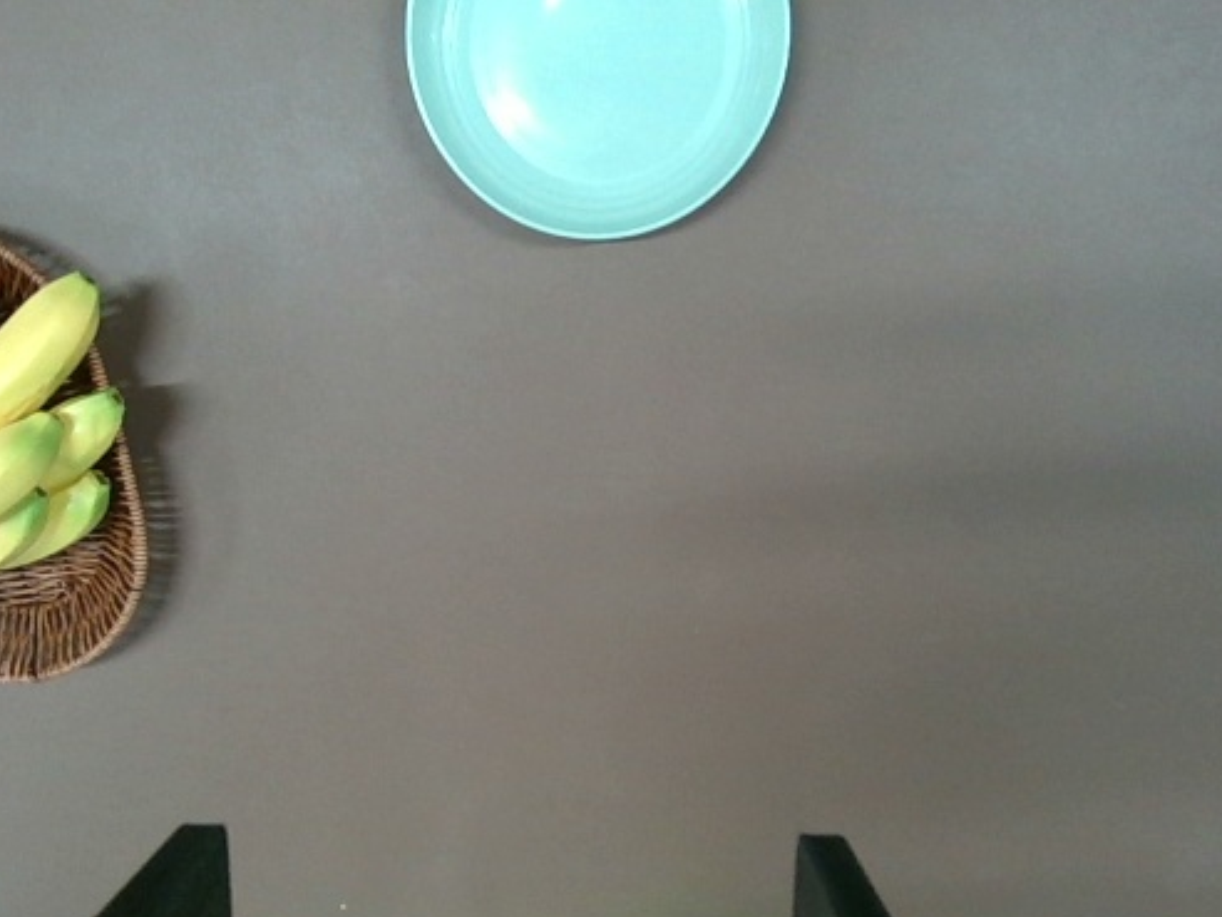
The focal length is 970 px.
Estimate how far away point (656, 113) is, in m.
0.52
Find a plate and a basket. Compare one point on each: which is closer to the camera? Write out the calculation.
Plate: at (597, 60), depth ≈ 51.4 cm
Basket: at (38, 620), depth ≈ 60.6 cm
Depths: 51.4 < 60.6
Closer to the camera: plate
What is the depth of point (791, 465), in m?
0.58
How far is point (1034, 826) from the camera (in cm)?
65.5
